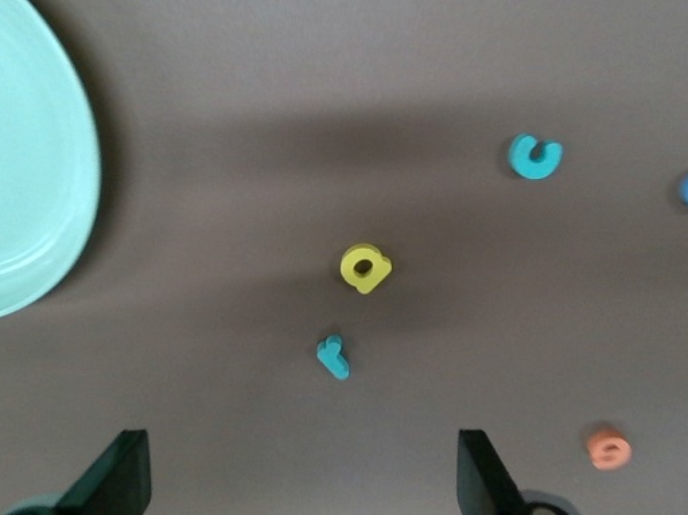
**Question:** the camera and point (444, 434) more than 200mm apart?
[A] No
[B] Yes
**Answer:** B

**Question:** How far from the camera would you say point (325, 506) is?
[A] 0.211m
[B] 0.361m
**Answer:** B

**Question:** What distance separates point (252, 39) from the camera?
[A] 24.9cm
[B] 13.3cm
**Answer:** A

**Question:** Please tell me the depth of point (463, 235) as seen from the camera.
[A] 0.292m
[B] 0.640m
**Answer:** A

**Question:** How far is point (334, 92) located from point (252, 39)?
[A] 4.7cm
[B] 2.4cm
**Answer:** A

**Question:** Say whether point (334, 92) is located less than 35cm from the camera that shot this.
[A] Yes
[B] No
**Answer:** A

